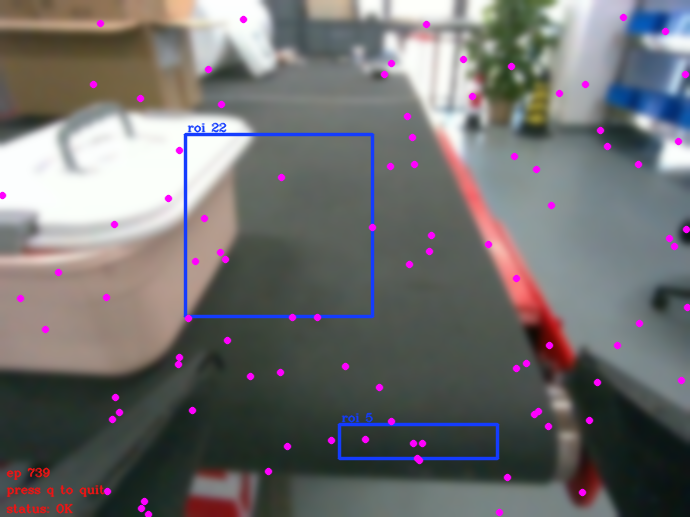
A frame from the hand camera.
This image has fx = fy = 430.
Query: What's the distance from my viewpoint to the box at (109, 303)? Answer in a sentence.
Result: From where the picture was taken, the box at (109, 303) is about 0.326 m away.
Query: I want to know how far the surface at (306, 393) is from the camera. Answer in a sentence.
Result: The picture puts the surface at (306, 393) at a depth of 0.384 m.
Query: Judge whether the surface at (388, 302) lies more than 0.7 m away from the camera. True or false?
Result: False.
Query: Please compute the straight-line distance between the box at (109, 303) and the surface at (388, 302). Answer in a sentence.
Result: The box at (109, 303) and the surface at (388, 302) sit about 0.280 m from each other.
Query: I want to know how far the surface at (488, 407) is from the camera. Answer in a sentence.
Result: Along the camera's viewing axis, the surface at (488, 407) is 0.371 m out.
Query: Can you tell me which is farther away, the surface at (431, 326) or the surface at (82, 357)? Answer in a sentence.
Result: Of the surface at (431, 326) and the surface at (82, 357), the camera is farther from the surface at (431, 326).
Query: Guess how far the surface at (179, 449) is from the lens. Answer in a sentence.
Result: The depth of the surface at (179, 449) is 0.085 m.
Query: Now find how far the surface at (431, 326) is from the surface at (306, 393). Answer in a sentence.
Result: The actual distance between the surface at (306, 393) and the surface at (431, 326) is close to 0.152 m.
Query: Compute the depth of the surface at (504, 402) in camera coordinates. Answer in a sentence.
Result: Along the camera's viewing axis, the surface at (504, 402) is 0.374 m out.
